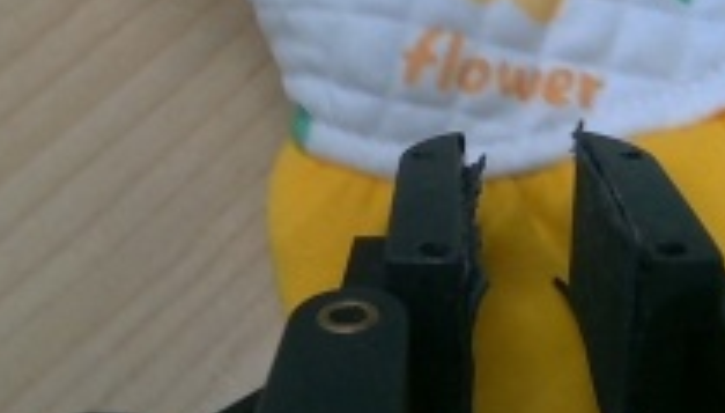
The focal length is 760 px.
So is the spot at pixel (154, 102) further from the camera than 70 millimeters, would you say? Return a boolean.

true

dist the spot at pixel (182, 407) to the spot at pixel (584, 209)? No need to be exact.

about 67 millimeters

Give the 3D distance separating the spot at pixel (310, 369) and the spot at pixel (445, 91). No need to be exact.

about 55 millimeters

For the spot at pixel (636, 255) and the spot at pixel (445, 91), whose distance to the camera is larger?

the spot at pixel (445, 91)

